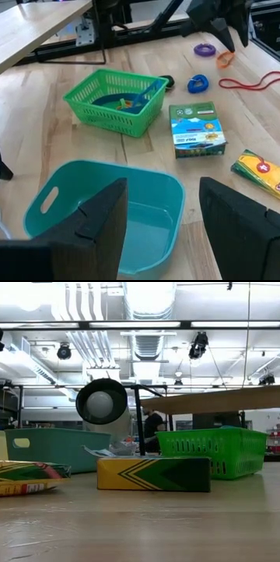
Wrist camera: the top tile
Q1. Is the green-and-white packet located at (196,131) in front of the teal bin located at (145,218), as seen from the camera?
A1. No

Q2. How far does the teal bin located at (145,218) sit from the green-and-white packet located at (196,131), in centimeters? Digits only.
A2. 14.3

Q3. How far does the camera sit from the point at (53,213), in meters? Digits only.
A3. 0.291

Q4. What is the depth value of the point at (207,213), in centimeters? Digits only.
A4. 9.4

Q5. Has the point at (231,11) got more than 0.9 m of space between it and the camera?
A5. No

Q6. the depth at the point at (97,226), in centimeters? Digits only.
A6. 6.3

